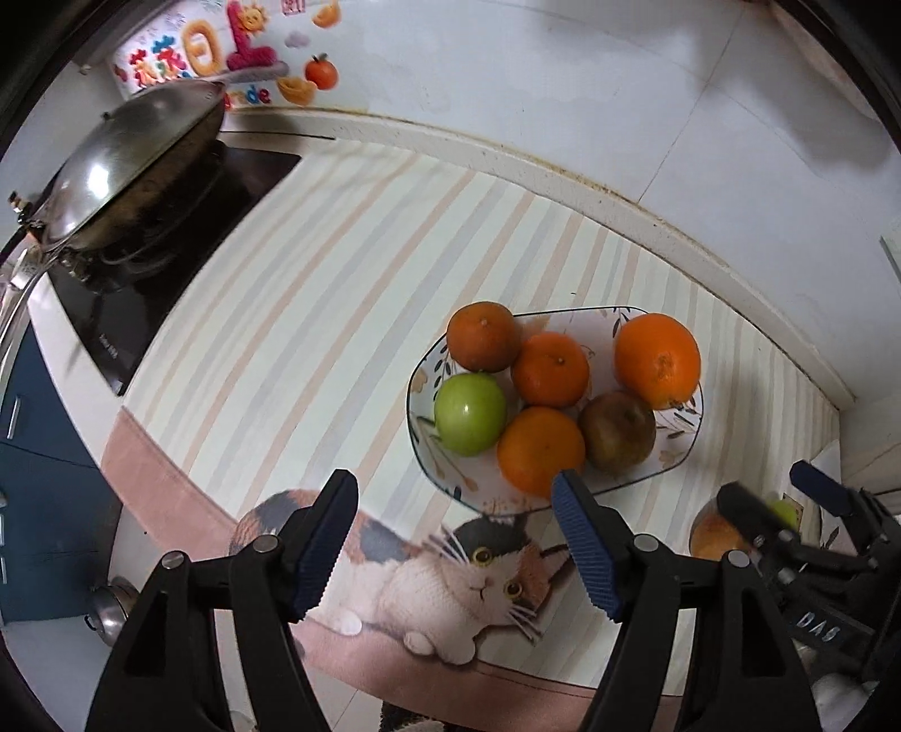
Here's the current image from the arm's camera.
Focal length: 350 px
Before the grasp: does the green fruit at <471, 405> fit within a 8 cm grip aperture?
yes

From this vantage point, how far off is the patterned bowl at <473, 481>? I need it in cm.
25.6

